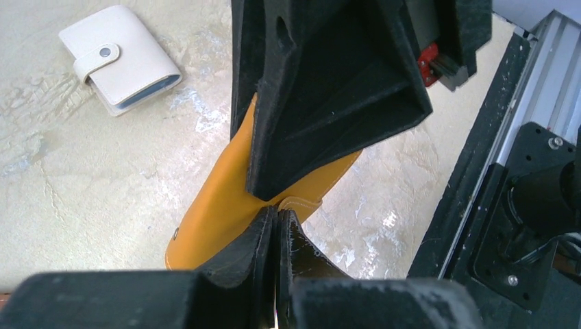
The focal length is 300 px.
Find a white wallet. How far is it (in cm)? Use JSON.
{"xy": [124, 64], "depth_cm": 28.4}
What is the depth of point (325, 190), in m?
0.162
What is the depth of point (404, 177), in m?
0.312
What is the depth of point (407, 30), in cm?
8.1
